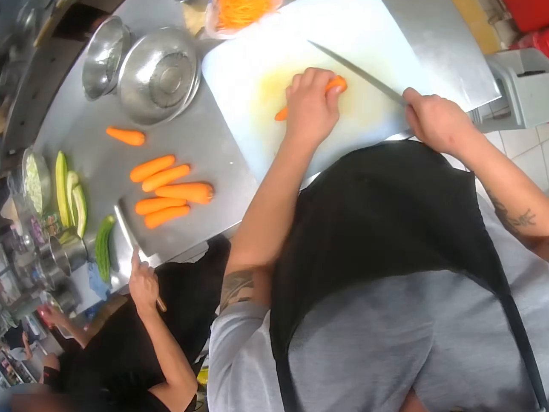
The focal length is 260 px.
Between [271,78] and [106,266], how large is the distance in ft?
2.536

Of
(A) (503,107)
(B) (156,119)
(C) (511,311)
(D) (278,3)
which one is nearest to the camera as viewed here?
(C) (511,311)

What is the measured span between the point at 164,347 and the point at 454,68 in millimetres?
921

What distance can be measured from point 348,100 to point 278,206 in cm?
24.8

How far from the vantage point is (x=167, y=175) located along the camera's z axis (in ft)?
1.963

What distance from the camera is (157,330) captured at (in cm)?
57.6

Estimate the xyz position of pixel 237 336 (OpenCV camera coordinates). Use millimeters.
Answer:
(-47, 142, 263)

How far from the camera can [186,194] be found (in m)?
0.579

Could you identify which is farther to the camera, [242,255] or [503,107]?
[503,107]

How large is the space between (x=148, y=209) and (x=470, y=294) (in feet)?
2.242

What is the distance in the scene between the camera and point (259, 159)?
20.65 inches

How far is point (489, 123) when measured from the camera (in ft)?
2.733

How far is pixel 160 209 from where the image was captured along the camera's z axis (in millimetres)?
626

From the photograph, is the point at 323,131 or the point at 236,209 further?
the point at 236,209

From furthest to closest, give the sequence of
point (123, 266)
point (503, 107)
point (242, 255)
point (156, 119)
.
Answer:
1. point (503, 107)
2. point (123, 266)
3. point (156, 119)
4. point (242, 255)

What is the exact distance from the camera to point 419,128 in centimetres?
33.6

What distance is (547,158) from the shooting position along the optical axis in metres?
0.892

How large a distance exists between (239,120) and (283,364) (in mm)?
446

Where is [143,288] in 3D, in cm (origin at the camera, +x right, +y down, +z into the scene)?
(-36.0, 21.3, 61.1)

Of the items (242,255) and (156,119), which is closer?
(242,255)

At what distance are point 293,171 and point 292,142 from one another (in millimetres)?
47

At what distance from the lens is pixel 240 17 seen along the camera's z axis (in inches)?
16.57

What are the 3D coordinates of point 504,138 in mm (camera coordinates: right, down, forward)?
(1226, -380, 983)
